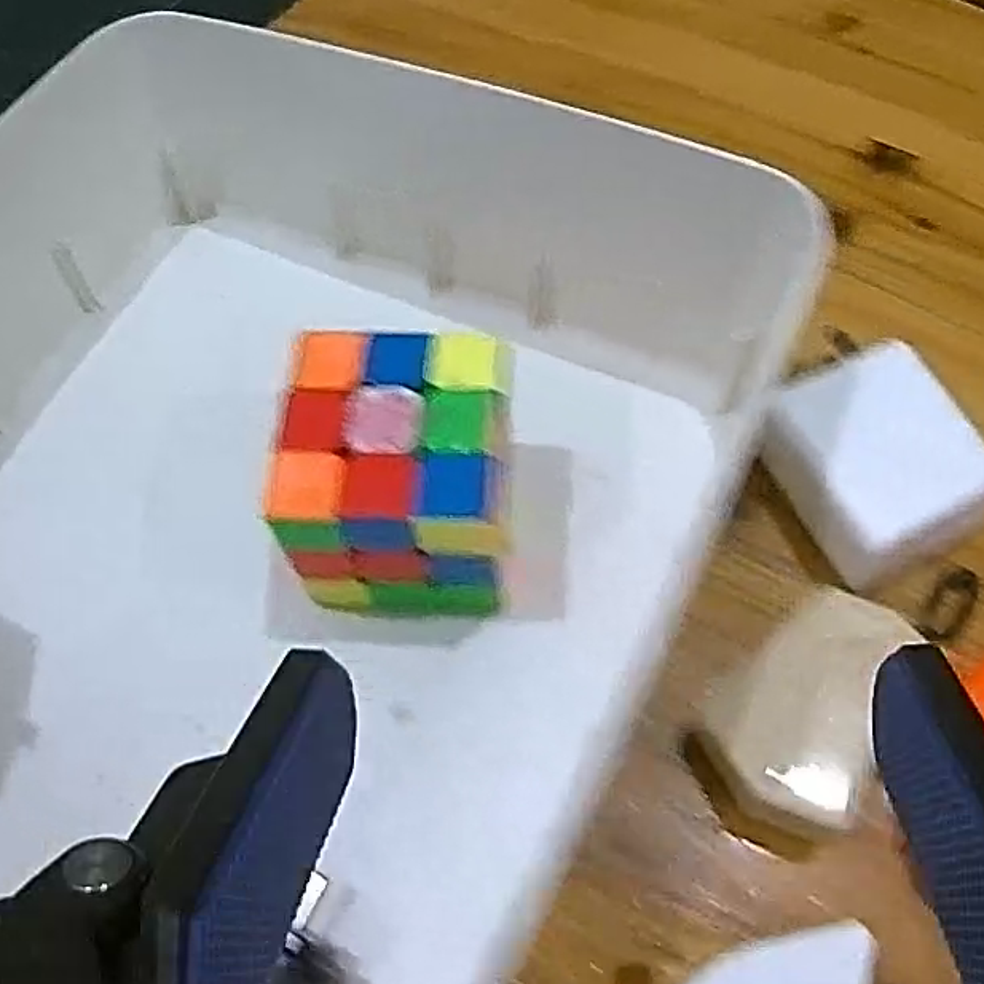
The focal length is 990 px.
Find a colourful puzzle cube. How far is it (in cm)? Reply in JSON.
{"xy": [385, 480], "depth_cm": 22.2}
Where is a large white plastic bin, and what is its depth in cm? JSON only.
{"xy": [5, 452], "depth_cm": 28.2}
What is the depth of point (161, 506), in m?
0.277
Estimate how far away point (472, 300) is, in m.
0.324
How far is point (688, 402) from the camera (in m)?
0.304
